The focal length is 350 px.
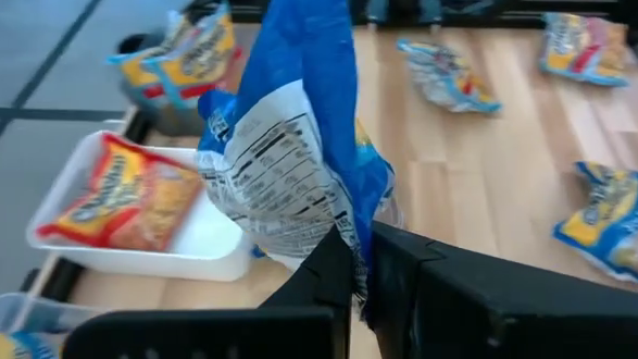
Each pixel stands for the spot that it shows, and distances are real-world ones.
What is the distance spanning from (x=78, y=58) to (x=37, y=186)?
773mm

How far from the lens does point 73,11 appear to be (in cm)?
198.0

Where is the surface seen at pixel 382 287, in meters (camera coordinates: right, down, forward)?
(0.013, 0.023, 0.074)

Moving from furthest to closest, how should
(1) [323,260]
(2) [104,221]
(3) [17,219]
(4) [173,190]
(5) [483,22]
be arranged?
(3) [17,219], (5) [483,22], (4) [173,190], (2) [104,221], (1) [323,260]

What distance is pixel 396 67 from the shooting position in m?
0.562

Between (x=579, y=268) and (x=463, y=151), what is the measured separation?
0.597 ft

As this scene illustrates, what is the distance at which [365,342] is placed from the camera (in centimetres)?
33.2

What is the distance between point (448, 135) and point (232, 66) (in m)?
0.308

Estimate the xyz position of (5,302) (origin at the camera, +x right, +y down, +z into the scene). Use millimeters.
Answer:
(-257, 101, 290)

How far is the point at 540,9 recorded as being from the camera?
2.015ft

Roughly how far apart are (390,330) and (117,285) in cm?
38.6

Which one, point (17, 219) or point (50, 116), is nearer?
point (17, 219)

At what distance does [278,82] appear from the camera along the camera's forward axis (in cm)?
8.4

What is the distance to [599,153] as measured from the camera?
1.472 ft

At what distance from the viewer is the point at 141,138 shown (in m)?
0.486

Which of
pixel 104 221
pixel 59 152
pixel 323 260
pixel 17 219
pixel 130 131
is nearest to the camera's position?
pixel 323 260

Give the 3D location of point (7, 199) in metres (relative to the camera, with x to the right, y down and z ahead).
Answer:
(-1.141, 0.073, 1.287)

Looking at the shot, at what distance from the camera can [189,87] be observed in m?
0.440

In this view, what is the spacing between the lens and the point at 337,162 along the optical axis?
82 millimetres

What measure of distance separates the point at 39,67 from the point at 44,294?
1.845 metres

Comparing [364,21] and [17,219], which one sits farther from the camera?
[17,219]

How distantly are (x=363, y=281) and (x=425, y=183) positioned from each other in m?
0.363
